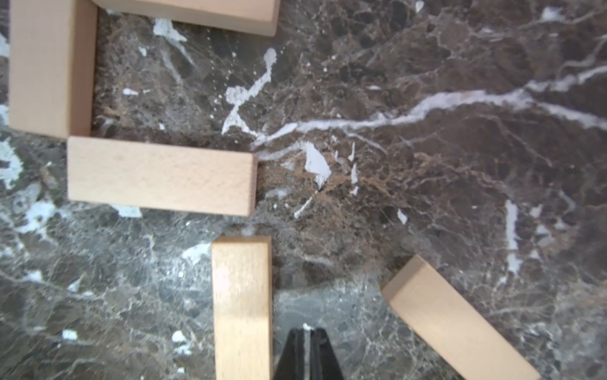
What's the distance to the spot at pixel x=305, y=124 from the camera position in cm? 13.7
Less than 8 centimetres from the camera: is that where the spot at pixel x=408, y=205 is? no
Work out how far the spot at pixel x=281, y=129 is from the camera's viewpoint. [cm] 13.7
What's the depth to the spot at pixel x=365, y=278 in cm? 14.5
How far from the camera would you say the spot at pixel x=493, y=306 is in cm? 14.6
the camera and the spot at pixel x=109, y=219 more than 30 centimetres apart? no
